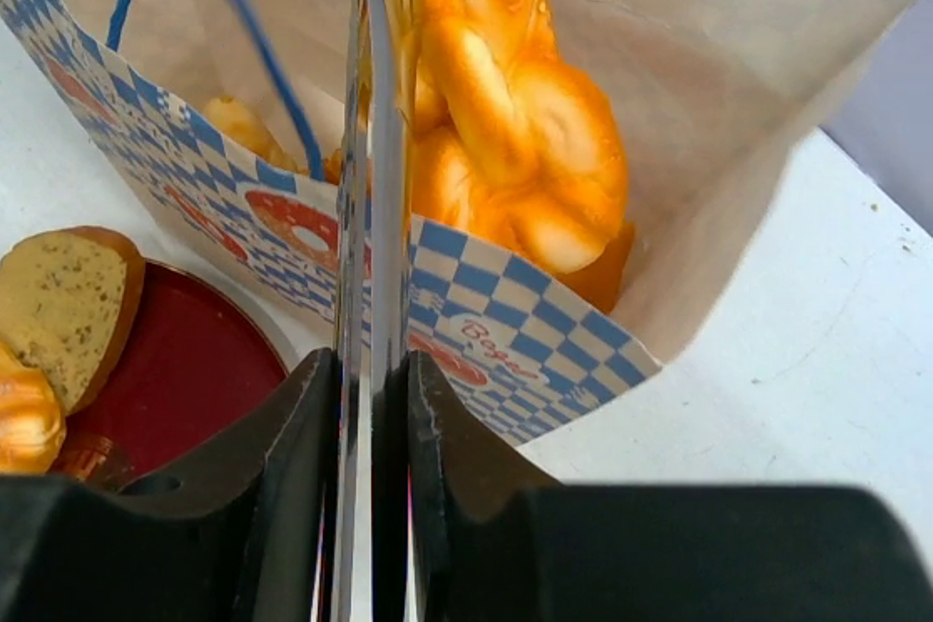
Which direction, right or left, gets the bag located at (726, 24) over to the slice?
Left.
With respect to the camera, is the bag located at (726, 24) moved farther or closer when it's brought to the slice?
Farther.
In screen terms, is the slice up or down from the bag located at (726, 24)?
Down.
